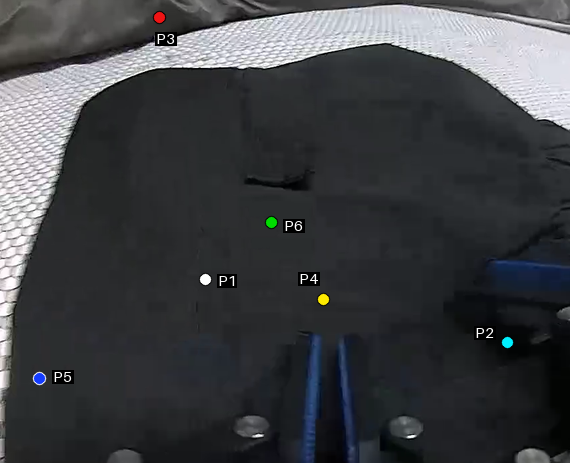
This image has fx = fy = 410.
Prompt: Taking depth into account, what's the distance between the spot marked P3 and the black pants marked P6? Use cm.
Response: 37.1 cm

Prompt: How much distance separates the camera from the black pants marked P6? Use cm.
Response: 19.9 cm

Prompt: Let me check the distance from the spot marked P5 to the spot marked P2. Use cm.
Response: 19.3 cm

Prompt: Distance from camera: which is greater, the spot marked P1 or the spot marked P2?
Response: the spot marked P1

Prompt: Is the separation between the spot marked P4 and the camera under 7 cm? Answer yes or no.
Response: no

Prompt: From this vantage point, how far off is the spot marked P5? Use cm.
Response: 13.8 cm

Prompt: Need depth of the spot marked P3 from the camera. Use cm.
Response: 42.6 cm

